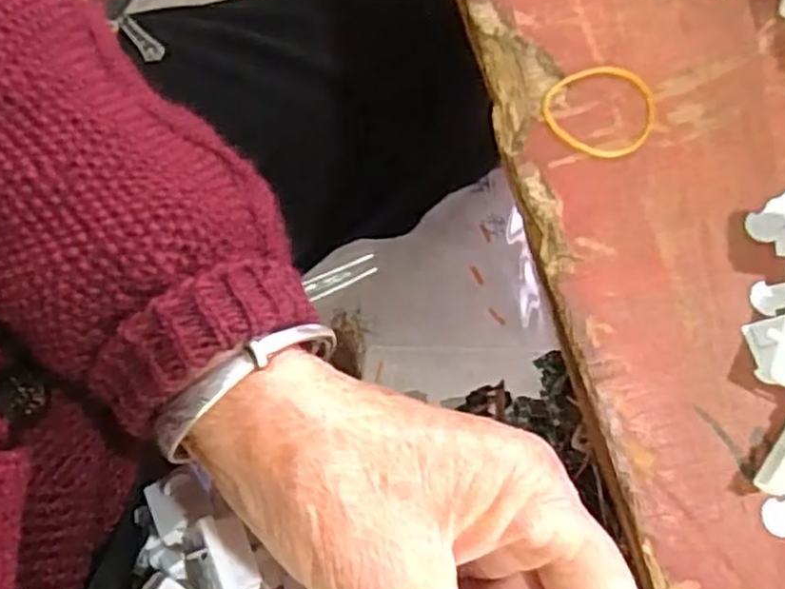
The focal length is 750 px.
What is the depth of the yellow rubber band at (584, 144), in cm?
22.3
